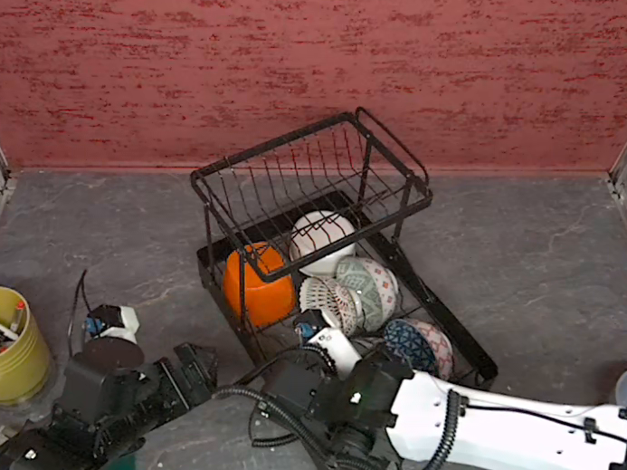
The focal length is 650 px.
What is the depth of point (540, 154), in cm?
124.6
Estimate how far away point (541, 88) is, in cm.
112.5
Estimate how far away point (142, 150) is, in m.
1.23
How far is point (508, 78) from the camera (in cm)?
110.8
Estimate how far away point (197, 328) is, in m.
1.02
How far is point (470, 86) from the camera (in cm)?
111.9
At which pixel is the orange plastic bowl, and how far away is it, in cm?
(258, 287), 95.1 cm
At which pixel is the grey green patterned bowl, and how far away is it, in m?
(375, 289), 0.935 m
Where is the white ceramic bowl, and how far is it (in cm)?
(323, 238), 81.3 cm
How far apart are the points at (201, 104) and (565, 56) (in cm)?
61.3
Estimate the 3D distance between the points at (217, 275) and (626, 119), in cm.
79.1
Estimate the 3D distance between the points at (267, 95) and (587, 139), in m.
0.60
